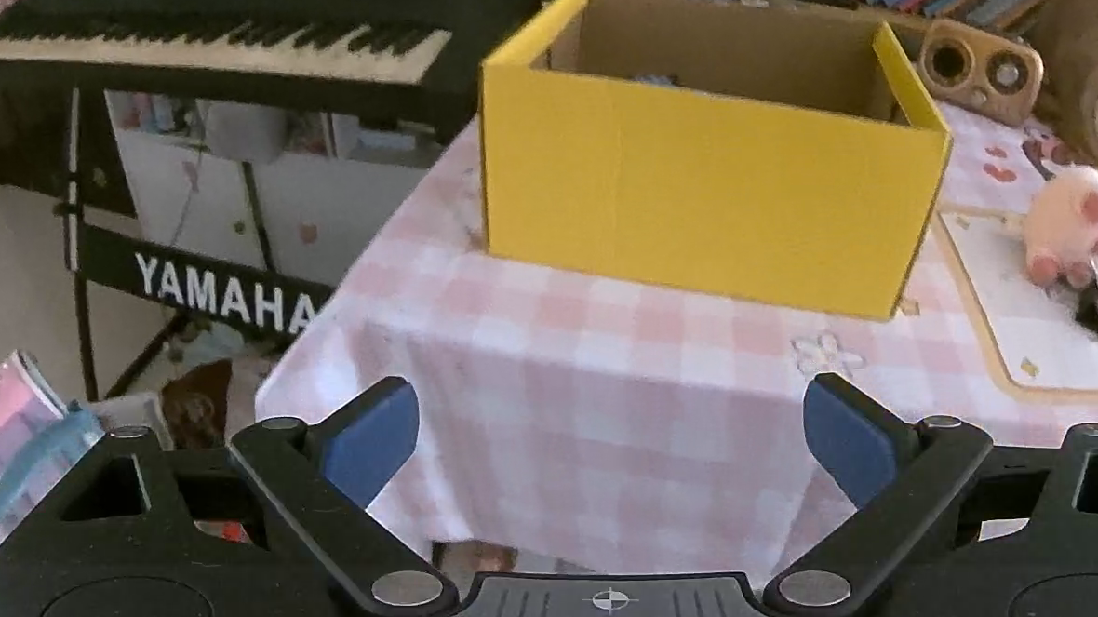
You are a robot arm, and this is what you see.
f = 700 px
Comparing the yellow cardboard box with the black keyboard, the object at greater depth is the black keyboard.
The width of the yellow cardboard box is twenty-four centimetres.
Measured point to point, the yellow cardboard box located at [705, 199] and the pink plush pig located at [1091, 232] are twenty-six centimetres apart.
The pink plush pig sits thirty-seven centimetres from the camera.
